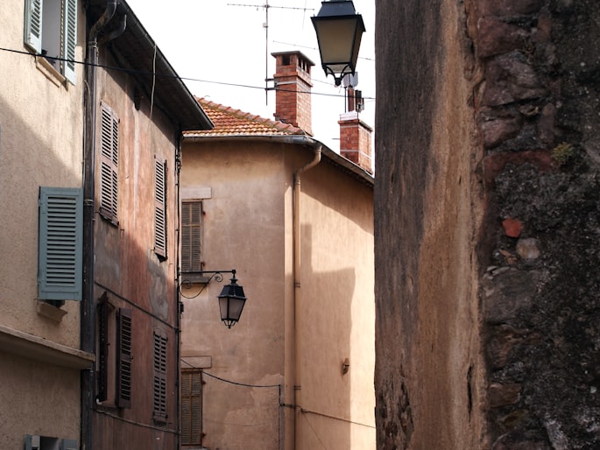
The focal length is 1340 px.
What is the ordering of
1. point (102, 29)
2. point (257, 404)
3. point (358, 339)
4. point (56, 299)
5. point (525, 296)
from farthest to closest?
point (358, 339) → point (257, 404) → point (102, 29) → point (56, 299) → point (525, 296)

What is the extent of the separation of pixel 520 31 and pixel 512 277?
942mm

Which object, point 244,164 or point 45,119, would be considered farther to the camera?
point 244,164

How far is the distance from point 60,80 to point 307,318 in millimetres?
12158

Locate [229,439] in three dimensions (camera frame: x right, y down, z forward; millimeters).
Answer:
(-1297, 3920, 24464)

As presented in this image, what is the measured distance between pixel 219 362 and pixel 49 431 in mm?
11297

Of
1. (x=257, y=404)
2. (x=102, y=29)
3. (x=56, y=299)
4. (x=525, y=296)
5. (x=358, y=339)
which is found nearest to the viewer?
(x=525, y=296)

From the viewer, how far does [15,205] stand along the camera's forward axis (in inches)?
499

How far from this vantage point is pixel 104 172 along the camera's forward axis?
52.5 feet

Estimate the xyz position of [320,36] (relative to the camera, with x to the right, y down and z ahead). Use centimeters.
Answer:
(15, -145, 1034)

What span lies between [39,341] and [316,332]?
13726 mm

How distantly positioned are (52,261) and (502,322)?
877 centimetres

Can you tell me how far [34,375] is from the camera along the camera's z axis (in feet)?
43.2

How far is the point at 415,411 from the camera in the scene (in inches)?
271

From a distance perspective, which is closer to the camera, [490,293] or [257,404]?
[490,293]

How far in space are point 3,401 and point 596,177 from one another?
8402 millimetres

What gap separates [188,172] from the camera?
25.6 metres

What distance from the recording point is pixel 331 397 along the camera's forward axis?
26.8 metres

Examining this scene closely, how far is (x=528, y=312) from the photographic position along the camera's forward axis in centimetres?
493

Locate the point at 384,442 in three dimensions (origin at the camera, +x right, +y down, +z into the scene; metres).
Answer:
(0.51, 1.31, 8.10)

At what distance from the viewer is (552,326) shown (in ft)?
16.1

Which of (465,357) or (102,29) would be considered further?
(102,29)

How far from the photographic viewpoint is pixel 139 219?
18.1 metres
